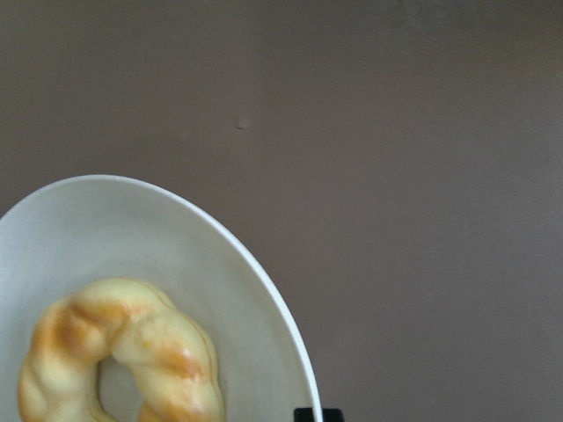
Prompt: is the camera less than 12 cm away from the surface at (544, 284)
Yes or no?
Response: no

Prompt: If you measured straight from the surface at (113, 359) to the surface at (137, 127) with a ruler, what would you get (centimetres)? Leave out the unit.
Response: 11.4

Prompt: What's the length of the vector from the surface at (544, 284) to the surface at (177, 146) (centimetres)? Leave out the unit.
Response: 18.3

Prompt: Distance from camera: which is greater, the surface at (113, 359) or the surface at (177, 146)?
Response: surface at (177, 146)

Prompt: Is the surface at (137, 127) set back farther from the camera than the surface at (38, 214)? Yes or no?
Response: yes

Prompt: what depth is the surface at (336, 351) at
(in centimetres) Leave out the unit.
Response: 19.4

